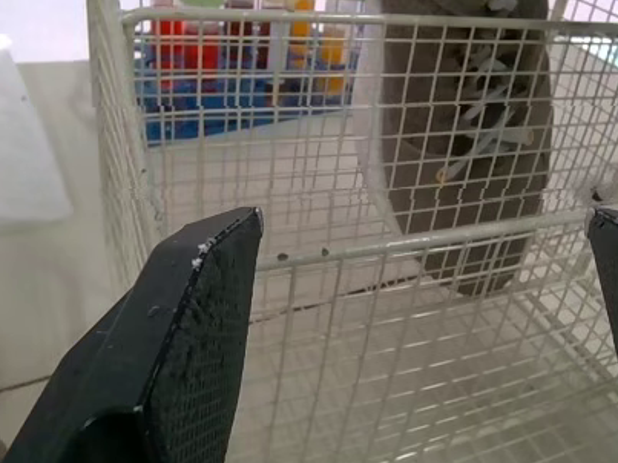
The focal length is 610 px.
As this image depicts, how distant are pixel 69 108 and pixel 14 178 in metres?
0.093

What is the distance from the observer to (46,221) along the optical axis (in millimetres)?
383

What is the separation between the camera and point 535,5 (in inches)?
8.23

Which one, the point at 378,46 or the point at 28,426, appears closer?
the point at 28,426

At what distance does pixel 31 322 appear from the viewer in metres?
0.321

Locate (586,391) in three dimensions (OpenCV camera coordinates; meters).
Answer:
(0.148, 0.085, 0.317)

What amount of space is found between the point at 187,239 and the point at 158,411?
0.082 ft

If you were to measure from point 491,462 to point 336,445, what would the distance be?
7.2cm

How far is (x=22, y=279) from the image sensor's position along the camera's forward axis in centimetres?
34.5

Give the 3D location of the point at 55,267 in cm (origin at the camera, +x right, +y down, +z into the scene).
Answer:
(-14.0, 1.9, 35.6)

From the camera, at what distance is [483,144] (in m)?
0.249

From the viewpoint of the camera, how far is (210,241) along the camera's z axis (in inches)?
3.17

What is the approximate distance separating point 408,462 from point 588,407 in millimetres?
106

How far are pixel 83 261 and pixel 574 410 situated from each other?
280 millimetres

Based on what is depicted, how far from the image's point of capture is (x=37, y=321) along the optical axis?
1.057ft

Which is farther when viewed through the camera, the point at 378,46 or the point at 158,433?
the point at 378,46

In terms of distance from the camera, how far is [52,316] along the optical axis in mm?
327

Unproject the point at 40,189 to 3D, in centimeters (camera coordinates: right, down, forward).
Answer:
(-17.1, -2.8, 40.6)

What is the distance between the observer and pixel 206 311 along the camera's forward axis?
0.075 metres
